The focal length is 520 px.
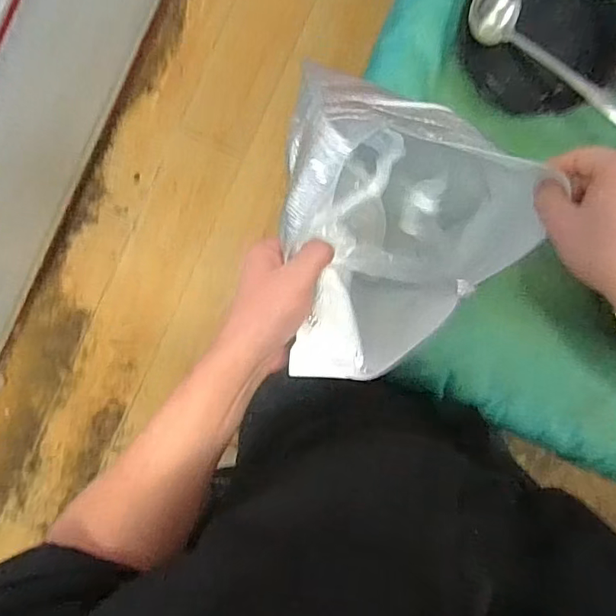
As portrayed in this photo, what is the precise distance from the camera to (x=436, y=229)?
508 mm

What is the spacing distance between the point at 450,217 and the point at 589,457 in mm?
453

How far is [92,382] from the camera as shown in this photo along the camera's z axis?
1.594 metres

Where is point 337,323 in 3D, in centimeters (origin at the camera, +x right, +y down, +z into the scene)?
(2.3, 1.2, 41.1)

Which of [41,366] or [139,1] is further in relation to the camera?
[41,366]

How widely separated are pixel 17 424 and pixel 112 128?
948 millimetres

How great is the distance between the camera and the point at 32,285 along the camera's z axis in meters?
1.479

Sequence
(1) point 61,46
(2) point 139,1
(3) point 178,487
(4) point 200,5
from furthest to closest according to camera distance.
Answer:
(4) point 200,5 > (2) point 139,1 > (1) point 61,46 > (3) point 178,487

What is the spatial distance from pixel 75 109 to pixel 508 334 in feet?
3.742

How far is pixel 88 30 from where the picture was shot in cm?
115.6

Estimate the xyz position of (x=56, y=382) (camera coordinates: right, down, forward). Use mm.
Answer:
(-780, 230, 1597)

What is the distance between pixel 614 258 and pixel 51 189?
136.1cm

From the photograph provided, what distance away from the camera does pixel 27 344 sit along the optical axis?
1.570 m

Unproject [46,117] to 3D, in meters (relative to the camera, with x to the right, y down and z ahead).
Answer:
(-0.592, -0.432, 1.167)

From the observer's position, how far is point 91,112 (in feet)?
4.355

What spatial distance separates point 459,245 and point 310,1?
1.269 meters

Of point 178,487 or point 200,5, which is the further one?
point 200,5

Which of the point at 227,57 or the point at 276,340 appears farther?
the point at 227,57

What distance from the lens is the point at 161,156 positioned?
1.497 meters

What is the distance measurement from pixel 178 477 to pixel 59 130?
114.1 centimetres

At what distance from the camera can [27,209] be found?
4.187 ft

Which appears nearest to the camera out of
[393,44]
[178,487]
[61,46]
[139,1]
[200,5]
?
[178,487]

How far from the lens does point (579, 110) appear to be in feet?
2.283
